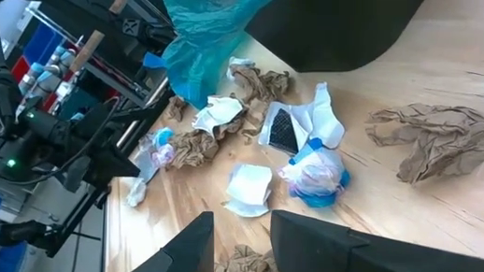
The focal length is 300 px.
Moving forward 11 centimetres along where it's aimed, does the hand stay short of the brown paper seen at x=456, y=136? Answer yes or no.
No.
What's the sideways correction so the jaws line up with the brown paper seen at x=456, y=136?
139 millimetres right.
